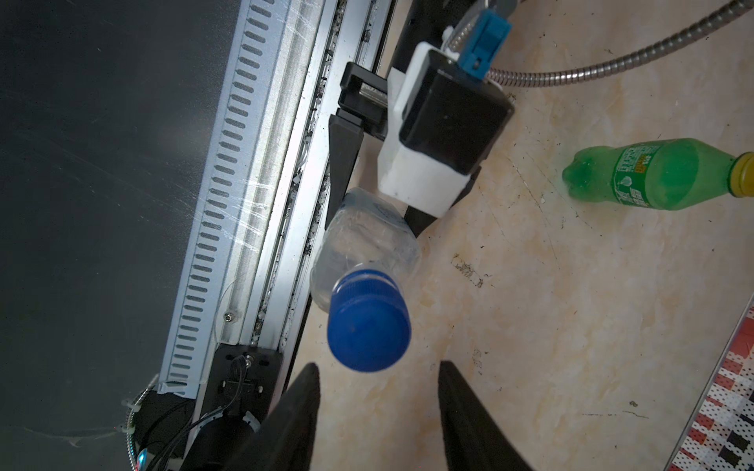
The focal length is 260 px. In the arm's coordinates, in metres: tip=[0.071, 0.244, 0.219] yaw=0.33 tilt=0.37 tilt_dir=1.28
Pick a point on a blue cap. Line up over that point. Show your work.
Blue cap: at (369, 323)
Spot straight below the gripper: (378, 373)
Offset right in the picture ≈ -0.003 m
Offset up in the picture ≈ 0.019 m
Picture right, in the arm's axes = (cos(yaw), sin(yaw)) = (cos(0.33), sin(0.33)) = (0.946, 0.324)
Picture up, in the arm's axes = (-sin(yaw), cos(yaw)) = (-0.324, 0.946)
Move = offset right × picture right + offset up × picture up = -0.003 × (0.946, 0.324) + 0.019 × (-0.324, 0.946) = (-0.009, 0.017) m
Goal = tip + move = (0.071, 0.244) + (-0.009, 0.017) = (0.062, 0.261) m
Length of the move = √((-0.009)² + 0.017²) = 0.019 m
Lined up before the move (within 0.02 m)? 0.019 < 0.02, so yes
